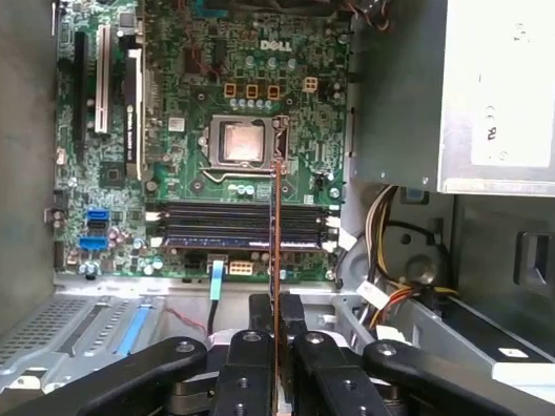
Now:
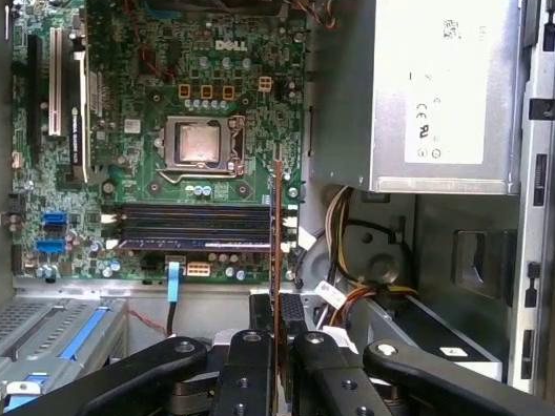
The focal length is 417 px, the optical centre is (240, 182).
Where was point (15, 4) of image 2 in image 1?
[62, 1]
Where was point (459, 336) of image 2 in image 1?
[514, 337]
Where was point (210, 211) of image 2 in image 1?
[253, 210]
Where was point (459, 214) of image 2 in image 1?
[508, 217]
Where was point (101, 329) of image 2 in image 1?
[149, 326]
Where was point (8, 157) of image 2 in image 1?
[53, 153]
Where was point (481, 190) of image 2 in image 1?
[547, 193]
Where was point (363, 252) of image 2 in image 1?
[401, 253]
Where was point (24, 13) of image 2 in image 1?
[71, 10]
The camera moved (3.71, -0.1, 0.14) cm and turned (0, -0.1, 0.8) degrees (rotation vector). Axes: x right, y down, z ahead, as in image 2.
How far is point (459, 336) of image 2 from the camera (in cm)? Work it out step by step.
Same point in image 1: (514, 337)
Lens distortion: small
With the camera's turn undone = (514, 337) rotated by (0, 0.1, -0.8) degrees = (517, 333)
Parallax in x = 517 - 459 = 58 px
Pixels from centre = 517 - 240 = 277 px
Depth = (focal length * move right - pixels from centre * move ahead) / parallax = (417 * 3.71 - 277 * 0.14) / 58 = (1547.07 - 38.78) / 58 = 1508.29 / 58 = 26.0 cm
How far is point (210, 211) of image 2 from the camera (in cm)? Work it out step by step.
Same point in image 1: (253, 210)
Lens distortion: small
With the camera's turn undone = (253, 210) rotated by (0, 0.1, -0.8) degrees = (254, 210)
Parallax in x = 254 - 210 = 44 px
Pixels from centre = 254 - 240 = 14 px
Depth = (focal length * move right - pixels from centre * move ahead) / parallax = (417 * 3.71 - 14 * 0.14) / 44 = (1547.07 - 1.96) / 44 = 1545.11 / 44 = 35.1 cm
